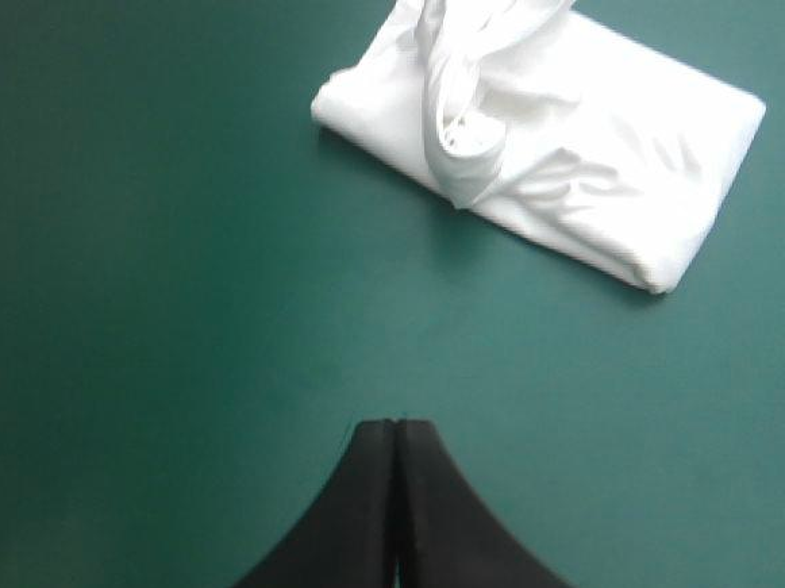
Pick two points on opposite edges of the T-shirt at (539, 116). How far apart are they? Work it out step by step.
Physical span ≈ 27.0 cm
Endpoints: (377, 31), (717, 210)
Apparent span = sqrt((717 - 377)^2 + (210 - 31)^2) = 384 px
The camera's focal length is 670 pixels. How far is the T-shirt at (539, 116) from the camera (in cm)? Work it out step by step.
Depth = focal length * physical span / apparent span = 670 * 27.0 / 384 = 47.1 cm
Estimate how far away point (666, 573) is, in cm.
36.5
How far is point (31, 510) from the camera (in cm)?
40.4
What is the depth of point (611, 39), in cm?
47.1
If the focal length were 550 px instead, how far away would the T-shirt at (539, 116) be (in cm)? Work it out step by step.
Depth = focal length * physical span / apparent span = 550 * 27.0 / 384 = 38.7 cm
